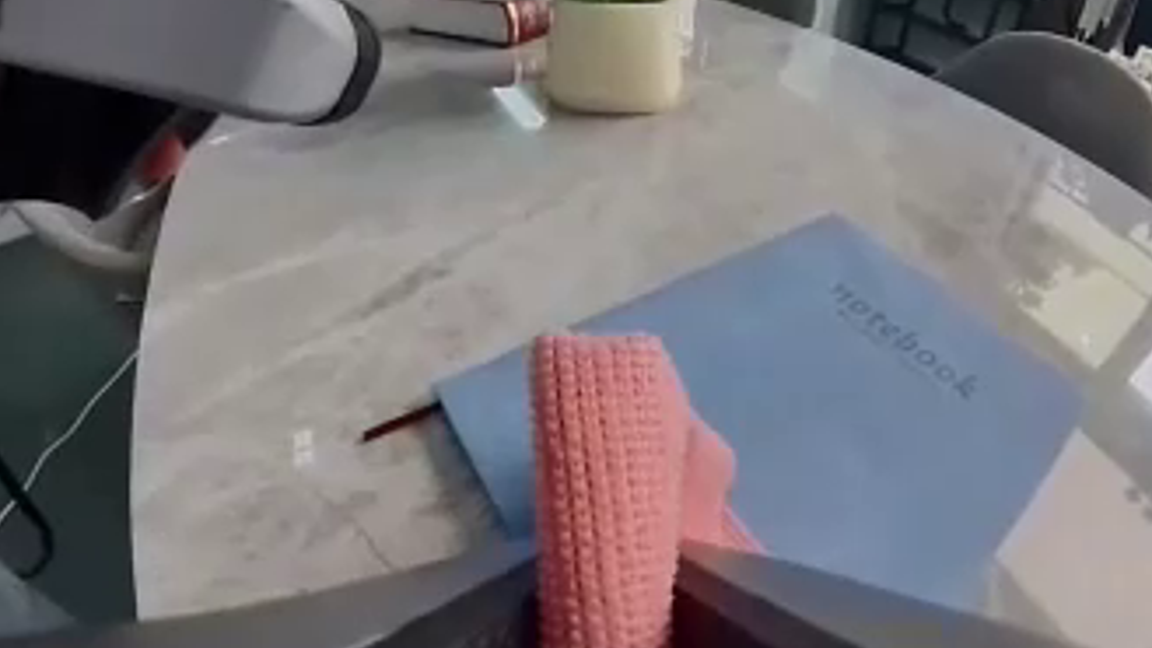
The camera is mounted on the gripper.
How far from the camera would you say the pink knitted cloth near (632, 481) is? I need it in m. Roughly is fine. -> ~0.08 m
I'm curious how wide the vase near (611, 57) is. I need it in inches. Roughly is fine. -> ~4 in
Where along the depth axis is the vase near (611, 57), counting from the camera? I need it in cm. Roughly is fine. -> ~35 cm
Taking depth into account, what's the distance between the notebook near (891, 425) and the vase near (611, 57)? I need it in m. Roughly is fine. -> ~0.29 m
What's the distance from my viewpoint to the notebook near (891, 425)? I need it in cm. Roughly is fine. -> ~17 cm
